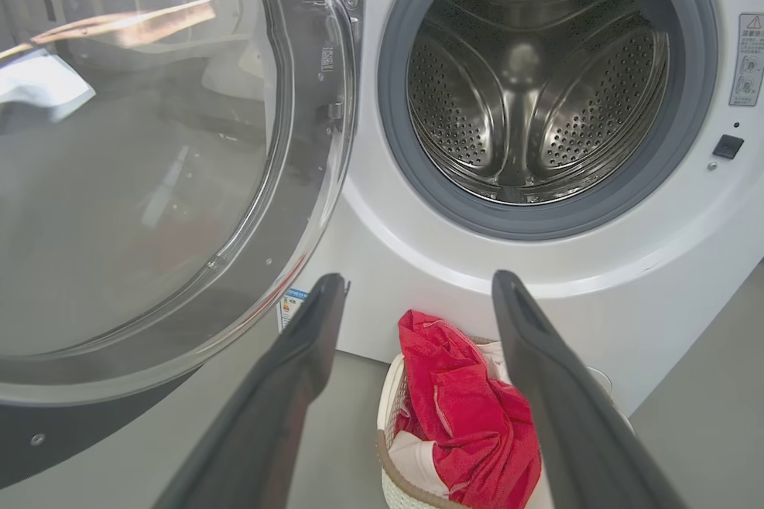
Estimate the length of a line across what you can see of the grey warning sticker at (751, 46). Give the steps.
Physical size ≈ 8.3 cm
Endpoints: (744, 107), (756, 13)
Apparent size = √((756 − 744)² + (107 − 13)²) = 95 px
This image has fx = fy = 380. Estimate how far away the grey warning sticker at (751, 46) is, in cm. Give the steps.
Depth = focal length × physical size ÷ apparent size = 380 × 8.3 ÷ 95 = 33.2 cm
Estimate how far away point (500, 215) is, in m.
0.488
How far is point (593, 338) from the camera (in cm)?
52.4
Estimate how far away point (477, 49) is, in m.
0.718
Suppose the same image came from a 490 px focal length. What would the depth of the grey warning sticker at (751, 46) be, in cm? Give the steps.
Depth = focal length × physical size ÷ apparent size = 490 × 8.3 ÷ 95 = 42.8 cm
